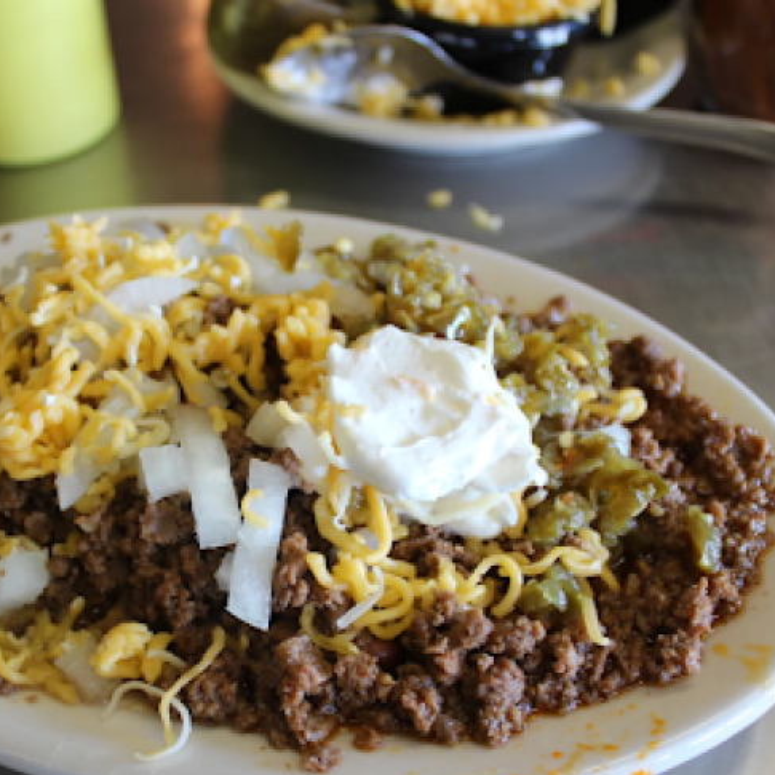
Please report the distance between the lens and the chopped white onion piece at pixel (259, 547). Answer: 348 millimeters
the depth at the ground beef at pixel (440, 636)? Answer: 346 millimeters
how far is the white oval plate at pixel (235, 758) from the ground beef at pixel (440, 636) in real life Answer: 57 millimeters
